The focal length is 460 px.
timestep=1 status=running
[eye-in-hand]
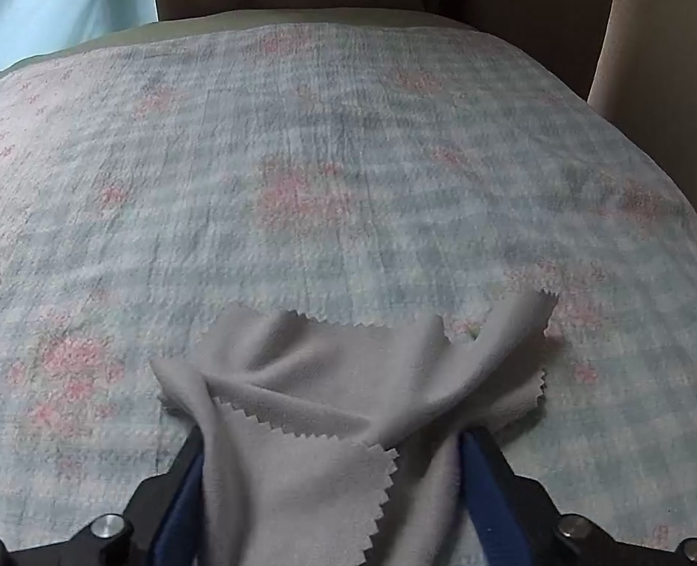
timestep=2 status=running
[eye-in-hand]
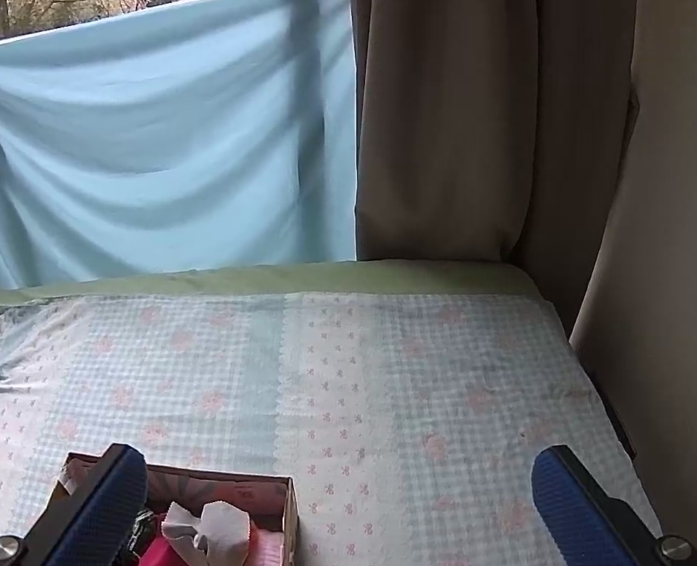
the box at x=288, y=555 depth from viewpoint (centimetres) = 42.6
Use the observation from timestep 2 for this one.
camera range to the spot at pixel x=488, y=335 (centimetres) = 82.1
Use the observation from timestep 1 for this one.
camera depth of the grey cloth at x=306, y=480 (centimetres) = 10.2
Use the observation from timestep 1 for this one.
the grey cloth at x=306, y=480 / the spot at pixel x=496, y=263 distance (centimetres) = 11.2
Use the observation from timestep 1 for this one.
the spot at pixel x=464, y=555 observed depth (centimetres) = 10.0
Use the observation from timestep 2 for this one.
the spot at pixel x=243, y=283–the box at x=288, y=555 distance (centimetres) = 64.6
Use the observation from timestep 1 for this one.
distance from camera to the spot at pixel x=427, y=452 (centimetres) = 11.1
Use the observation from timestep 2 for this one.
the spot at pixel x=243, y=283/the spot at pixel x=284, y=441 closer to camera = spot at pixel x=284, y=441
